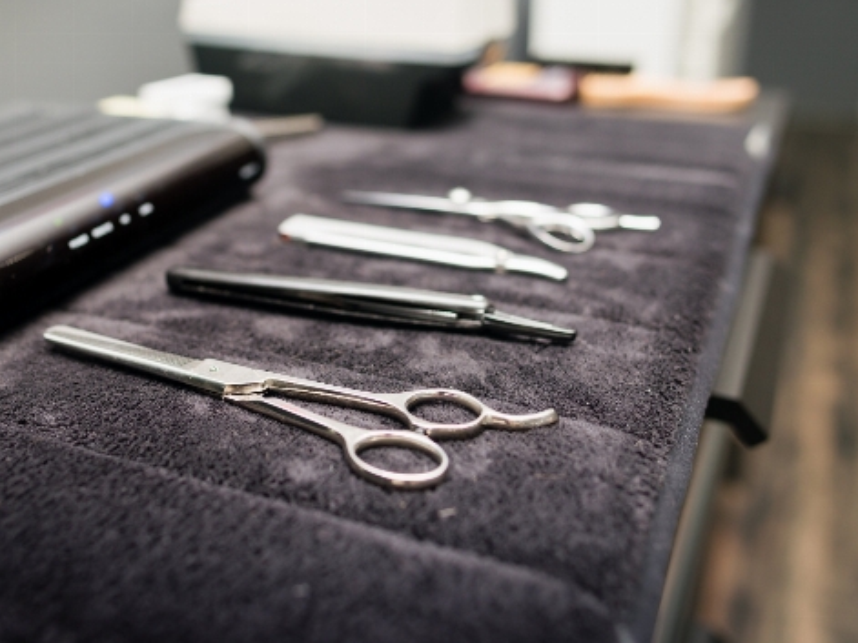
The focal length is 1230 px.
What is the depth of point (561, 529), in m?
0.346
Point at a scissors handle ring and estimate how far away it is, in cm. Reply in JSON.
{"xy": [472, 407], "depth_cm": 39.1}
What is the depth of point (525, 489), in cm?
35.9
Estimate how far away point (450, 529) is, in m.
0.346
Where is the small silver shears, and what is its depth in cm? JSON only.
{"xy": [310, 390], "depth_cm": 39.5}
